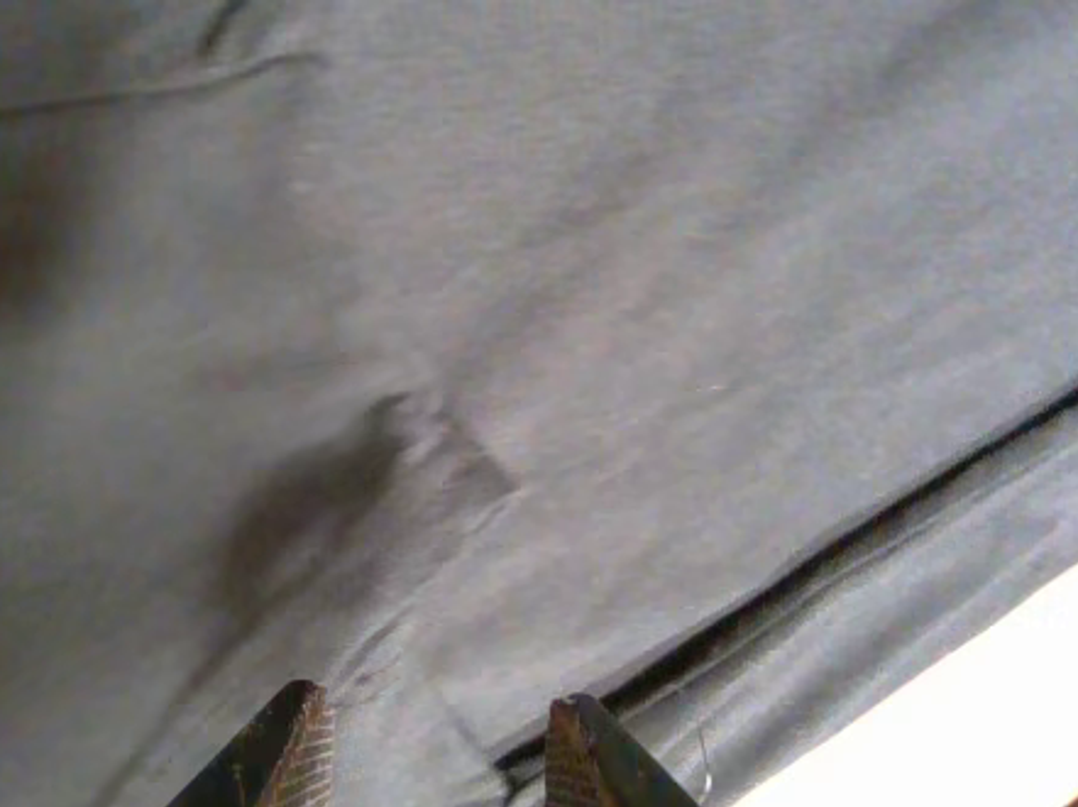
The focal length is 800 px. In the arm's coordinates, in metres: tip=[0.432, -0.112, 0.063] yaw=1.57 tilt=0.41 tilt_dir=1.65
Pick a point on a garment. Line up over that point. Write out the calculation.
Garment: pixel (468, 358)
Spot straight below the gripper: (296, 477)
Offset right in the image ~ 0.036 m
Offset up in the image ~ 0.020 m
Image right, in the arm's axes = (cos(yaw), sin(yaw)) = (cos(1.57), sin(1.57)) = (0.001, 1.000)
Image up, in the arm's axes = (-sin(yaw), cos(yaw)) = (-1.000, 0.001)
Move = offset right * image right + offset up * image up = 0.036 * (0.001, 1.000) + 0.020 * (-1.000, 0.001) = (-0.020, 0.036) m
Target = tip + move = (0.432, -0.112) + (-0.020, 0.036) = (0.412, -0.076) m
Length of the move = sqrt((-0.020)**2 + 0.036**2) = 0.041 m
Lined up already (within 0.02 m)? 0.041 >= 0.02, so no
